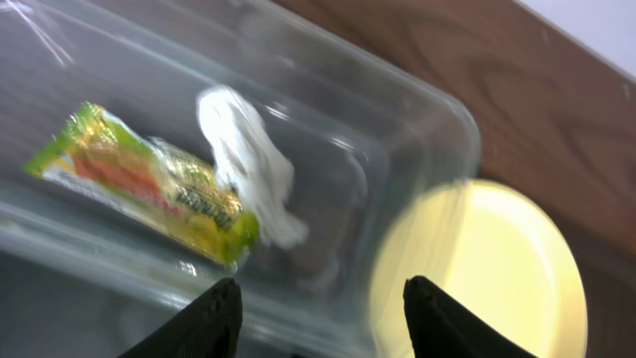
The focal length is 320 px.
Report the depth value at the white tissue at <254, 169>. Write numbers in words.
Twenty-one centimetres.

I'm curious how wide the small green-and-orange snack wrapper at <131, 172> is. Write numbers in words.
Five centimetres.

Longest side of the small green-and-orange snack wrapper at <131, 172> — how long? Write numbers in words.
Fourteen centimetres.

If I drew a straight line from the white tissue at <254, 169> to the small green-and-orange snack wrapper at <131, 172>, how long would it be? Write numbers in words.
Seven centimetres.

